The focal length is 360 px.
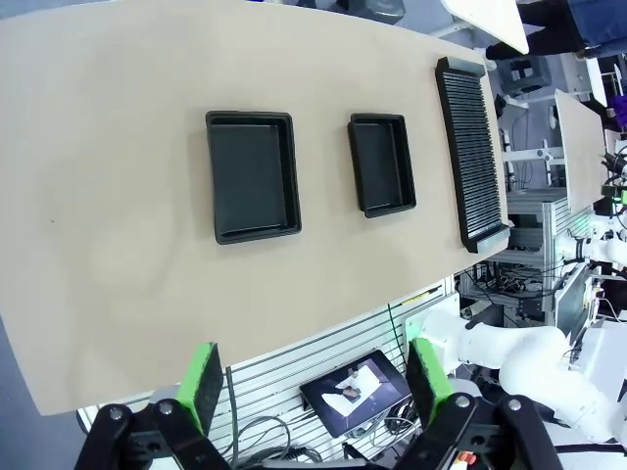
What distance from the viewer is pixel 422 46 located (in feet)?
2.38

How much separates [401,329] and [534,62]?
2.72 m

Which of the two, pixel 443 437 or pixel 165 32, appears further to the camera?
pixel 165 32

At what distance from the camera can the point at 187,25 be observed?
1.488ft

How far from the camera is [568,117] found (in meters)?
1.36

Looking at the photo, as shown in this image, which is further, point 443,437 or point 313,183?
point 313,183

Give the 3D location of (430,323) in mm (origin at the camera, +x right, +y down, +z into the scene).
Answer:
(334, 240, 941)

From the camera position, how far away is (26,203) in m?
0.36

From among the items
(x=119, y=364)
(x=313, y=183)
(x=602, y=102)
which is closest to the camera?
(x=119, y=364)

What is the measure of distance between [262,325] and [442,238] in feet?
1.54

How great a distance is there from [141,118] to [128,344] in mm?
323

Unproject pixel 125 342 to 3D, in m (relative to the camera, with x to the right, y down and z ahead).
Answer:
(-0.270, 0.149, 0.442)

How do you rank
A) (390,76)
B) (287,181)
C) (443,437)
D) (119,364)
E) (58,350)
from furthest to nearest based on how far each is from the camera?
(390,76) > (287,181) > (119,364) > (58,350) > (443,437)

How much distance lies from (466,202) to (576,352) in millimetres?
1680

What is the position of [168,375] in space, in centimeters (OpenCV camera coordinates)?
(-22.0, 20.8, 47.7)

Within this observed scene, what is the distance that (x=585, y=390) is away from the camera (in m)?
0.54

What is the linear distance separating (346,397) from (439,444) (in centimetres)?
74.1

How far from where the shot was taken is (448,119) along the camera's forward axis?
0.76m

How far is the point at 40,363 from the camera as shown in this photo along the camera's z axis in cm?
37.0

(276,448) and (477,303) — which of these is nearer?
(276,448)

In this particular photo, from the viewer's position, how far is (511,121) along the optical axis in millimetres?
2653

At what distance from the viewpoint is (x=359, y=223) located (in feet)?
2.13

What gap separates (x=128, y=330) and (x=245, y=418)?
0.39m
